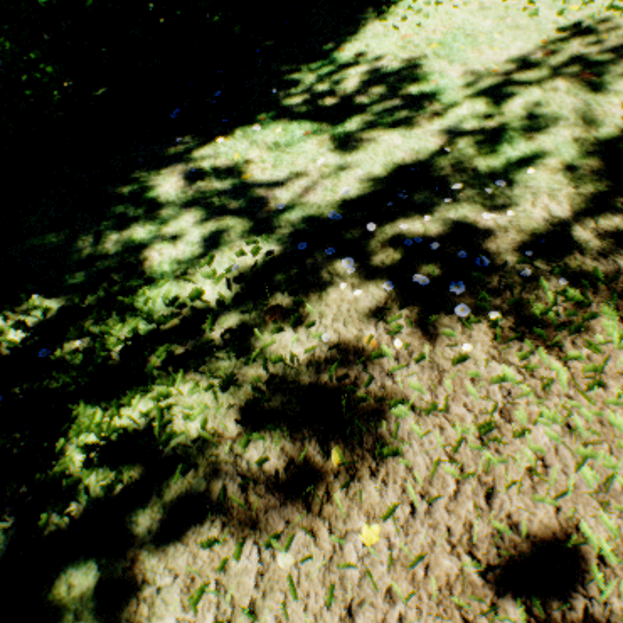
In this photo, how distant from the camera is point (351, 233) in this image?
404 centimetres

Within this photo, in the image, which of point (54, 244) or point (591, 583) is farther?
point (54, 244)

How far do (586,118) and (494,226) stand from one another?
1455mm

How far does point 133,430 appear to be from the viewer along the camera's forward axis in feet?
11.3

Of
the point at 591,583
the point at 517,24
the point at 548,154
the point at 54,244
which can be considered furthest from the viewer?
the point at 517,24

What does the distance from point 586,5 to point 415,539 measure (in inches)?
217

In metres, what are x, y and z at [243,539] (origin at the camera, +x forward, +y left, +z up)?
(2.93, 0.34, -1.12)

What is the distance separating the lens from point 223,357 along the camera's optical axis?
355cm

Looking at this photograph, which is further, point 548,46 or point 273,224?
point 548,46

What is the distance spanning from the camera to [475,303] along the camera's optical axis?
3425 millimetres

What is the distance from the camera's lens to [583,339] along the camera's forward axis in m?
3.09

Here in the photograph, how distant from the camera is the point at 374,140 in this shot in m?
4.64

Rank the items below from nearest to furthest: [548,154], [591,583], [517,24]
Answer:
[591,583], [548,154], [517,24]

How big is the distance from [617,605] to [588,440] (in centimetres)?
69

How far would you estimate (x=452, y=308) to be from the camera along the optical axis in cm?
339

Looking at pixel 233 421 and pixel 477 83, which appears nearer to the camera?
pixel 233 421

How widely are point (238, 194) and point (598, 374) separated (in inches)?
121

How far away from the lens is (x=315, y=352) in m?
3.49

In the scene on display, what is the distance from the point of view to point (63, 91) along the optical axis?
539 centimetres

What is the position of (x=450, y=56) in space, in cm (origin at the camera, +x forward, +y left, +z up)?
(520, -144, 264)

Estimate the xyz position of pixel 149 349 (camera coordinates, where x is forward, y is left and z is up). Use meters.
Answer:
(3.76, 1.09, -0.23)

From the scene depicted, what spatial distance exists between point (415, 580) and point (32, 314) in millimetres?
3327

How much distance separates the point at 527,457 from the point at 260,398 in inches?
58.5
